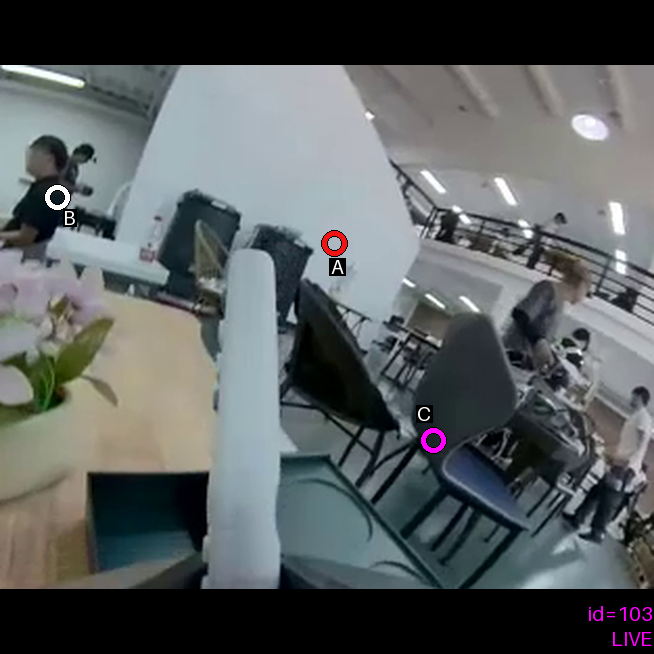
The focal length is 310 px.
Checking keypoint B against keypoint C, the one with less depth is keypoint C.
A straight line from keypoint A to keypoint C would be 12 feet long.
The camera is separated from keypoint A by 13 feet.
